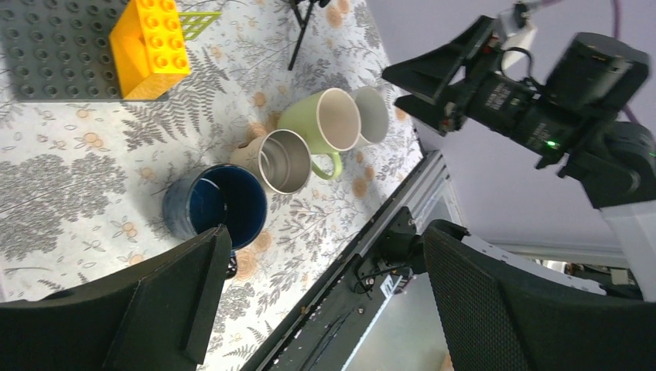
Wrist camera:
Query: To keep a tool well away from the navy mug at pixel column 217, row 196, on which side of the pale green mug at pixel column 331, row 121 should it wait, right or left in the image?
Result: Right.
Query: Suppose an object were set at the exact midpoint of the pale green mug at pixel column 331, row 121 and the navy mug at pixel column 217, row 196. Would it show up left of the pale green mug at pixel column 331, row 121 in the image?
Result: Yes.
